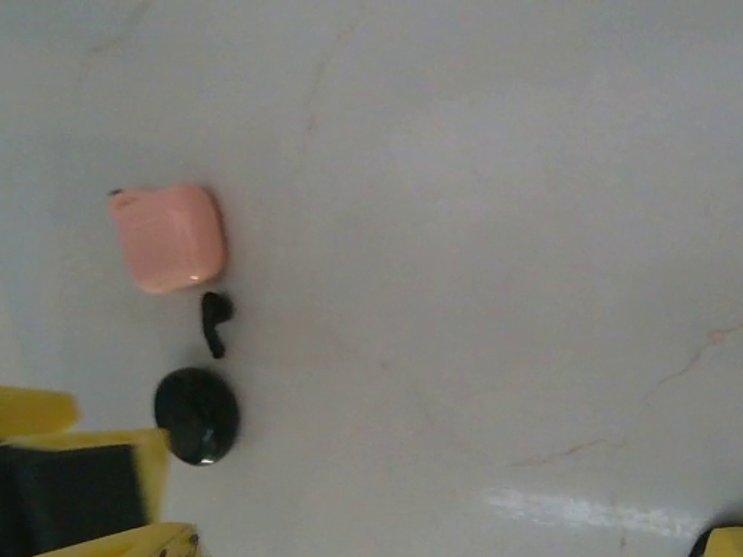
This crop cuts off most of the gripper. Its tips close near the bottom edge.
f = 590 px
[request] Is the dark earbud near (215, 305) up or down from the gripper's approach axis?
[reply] down
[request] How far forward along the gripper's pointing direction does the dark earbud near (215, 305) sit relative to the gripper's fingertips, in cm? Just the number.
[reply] 17.6
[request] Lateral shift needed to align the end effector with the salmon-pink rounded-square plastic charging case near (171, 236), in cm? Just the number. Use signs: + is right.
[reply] -12.2
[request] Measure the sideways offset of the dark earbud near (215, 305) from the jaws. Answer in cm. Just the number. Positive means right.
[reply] -10.7
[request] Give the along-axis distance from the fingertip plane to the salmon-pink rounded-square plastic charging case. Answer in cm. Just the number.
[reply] 17.8
